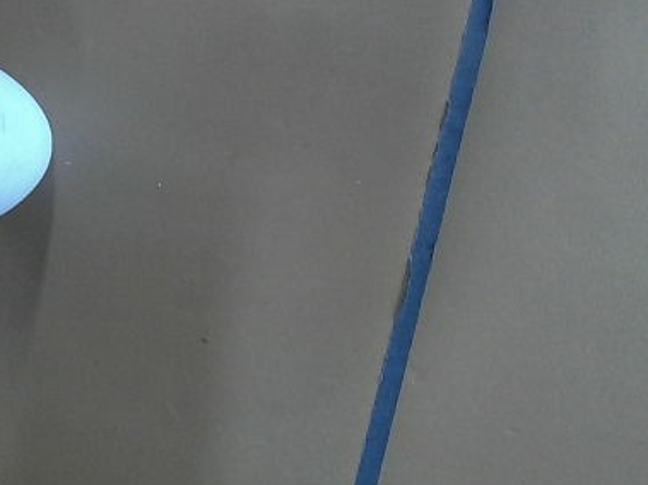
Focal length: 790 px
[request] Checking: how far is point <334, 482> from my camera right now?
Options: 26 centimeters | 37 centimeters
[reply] 37 centimeters
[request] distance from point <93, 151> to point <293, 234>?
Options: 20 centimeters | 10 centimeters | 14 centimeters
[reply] 10 centimeters
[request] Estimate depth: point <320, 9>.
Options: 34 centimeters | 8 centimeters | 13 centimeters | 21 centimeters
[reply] 34 centimeters
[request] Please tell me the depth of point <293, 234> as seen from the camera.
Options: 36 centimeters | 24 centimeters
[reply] 36 centimeters
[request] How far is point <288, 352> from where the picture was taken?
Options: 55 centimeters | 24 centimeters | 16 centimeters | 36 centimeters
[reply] 36 centimeters
